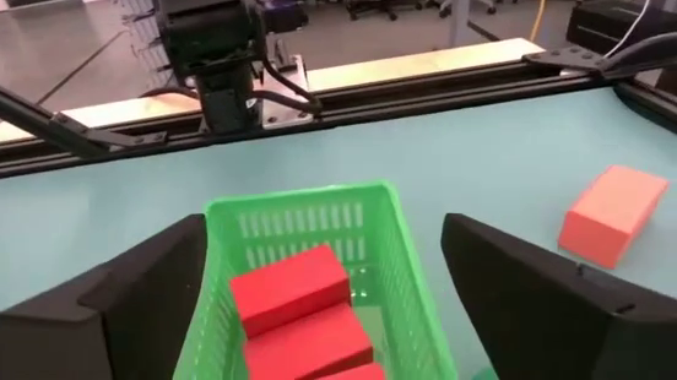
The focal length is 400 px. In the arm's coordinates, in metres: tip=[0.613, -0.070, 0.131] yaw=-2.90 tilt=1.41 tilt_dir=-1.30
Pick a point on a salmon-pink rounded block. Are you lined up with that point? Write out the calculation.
Salmon-pink rounded block: pixel (607, 216)
Going straight down, the gripper lands: below the image
Offset right in the image ≈ 0.153 m
Offset up in the image ≈ 0.086 m
Image right, in the arm's axes = (cos(yaw), sin(yaw)) = (cos(-2.90), sin(-2.90)) = (-0.971, -0.239)
Image up, in the arm's axes = (-sin(yaw), cos(yaw)) = (0.239, -0.971)
Move = offset right * image right + offset up * image up = 0.153 * (-0.971, -0.239) + 0.086 * (0.239, -0.971) = (-0.128, -0.120) m
Goal = tip + move = (0.613, -0.070) + (-0.128, -0.120) = (0.485, -0.190) m
Distance to move = sqrt((-0.128)^2 + (-0.120)^2) = 0.175 m
Lined up (within 0.02 m)? 0.175 >= 0.02, so no
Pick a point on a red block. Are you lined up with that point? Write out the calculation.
Red block: pixel (291, 288)
Going straight down, the gripper lands: below the image
Offset right in the image ≈ -0.021 m
Offset up in the image ≈ 0.049 m
Image right, in the arm's axes = (cos(yaw), sin(yaw)) = (cos(-2.90), sin(-2.90)) = (-0.971, -0.239)
Image up, in the arm's axes = (-sin(yaw), cos(yaw)) = (0.239, -0.971)
Move = offset right * image right + offset up * image up = -0.021 * (-0.971, -0.239) + 0.049 * (0.239, -0.971) = (0.032, -0.043) m
Goal = tip + move = (0.613, -0.070) + (0.032, -0.043) = (0.645, -0.113) m
Distance to move = sqrt(0.032^2 + (-0.043)^2) = 0.054 m
Lined up (within 0.02 m)? 0.054 >= 0.02, so no
